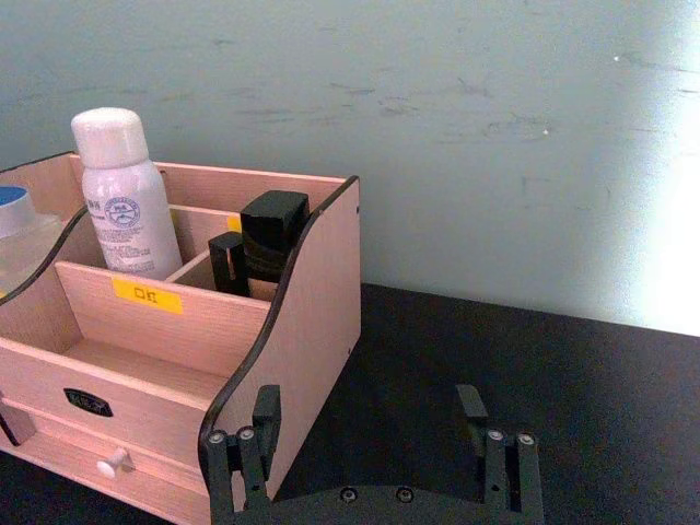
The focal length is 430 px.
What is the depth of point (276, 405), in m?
0.15
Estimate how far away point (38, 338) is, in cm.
26.7
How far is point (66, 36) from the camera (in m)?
0.43
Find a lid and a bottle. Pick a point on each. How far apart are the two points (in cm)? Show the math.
Lid: at (107, 133), depth ≈ 23.0 cm
Bottle: at (123, 183), depth ≈ 24.1 cm
Gap in the image plane ≈ 2.5 cm
Depth gap = 24.1 - 23.0 = 1.1 cm
Distance = sqrt(gap in the image plane^2 + depth gap^2) = sqrt(2.5^2 + 1.1^2) = 2.7 cm
